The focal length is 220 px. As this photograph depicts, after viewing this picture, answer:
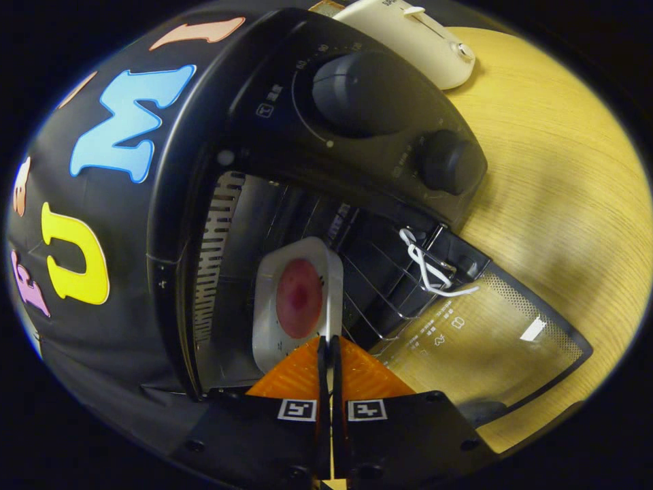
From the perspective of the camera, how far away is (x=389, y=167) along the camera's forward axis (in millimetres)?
85

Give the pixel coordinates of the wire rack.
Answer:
[382,286]

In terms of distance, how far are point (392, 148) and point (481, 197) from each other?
12.0 centimetres

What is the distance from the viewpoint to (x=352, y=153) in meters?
0.075

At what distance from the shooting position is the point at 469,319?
0.423ft

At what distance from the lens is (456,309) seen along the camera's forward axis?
0.140m

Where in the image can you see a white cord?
[430, 269]

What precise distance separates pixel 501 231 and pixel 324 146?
0.147m

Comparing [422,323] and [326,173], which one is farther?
[422,323]

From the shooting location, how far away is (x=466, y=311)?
0.133 m

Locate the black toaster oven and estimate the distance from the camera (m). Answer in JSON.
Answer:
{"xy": [274, 88], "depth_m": 0.050}

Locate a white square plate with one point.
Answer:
(271,320)

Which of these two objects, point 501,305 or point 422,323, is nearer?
point 501,305

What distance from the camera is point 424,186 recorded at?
100 millimetres

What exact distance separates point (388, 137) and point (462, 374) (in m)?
0.186

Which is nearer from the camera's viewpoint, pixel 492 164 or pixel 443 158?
pixel 443 158

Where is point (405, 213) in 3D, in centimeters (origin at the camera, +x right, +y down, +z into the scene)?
(4.2, -1.9, 10.9)

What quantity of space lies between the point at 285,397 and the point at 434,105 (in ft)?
0.542

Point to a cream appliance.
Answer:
(416, 38)

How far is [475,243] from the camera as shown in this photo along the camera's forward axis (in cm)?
14.4

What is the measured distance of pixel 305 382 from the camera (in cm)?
8.4

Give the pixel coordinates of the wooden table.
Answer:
(560, 171)

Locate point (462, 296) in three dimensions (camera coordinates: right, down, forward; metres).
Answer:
(0.104, 0.045, 0.139)
